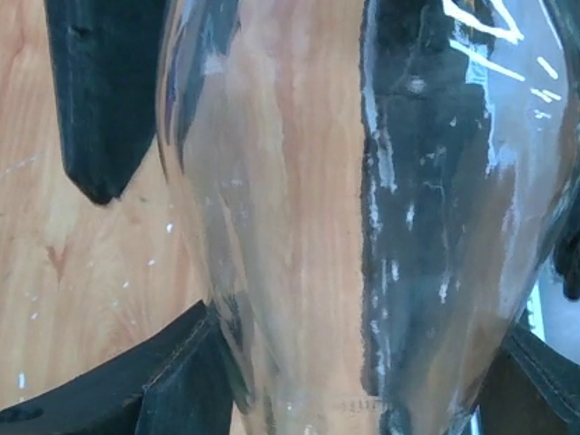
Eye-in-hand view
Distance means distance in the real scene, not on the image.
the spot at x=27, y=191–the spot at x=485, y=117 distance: 38.2 cm
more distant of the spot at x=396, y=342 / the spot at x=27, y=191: the spot at x=27, y=191
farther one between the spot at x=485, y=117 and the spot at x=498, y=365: the spot at x=498, y=365
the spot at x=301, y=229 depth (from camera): 8.7 cm
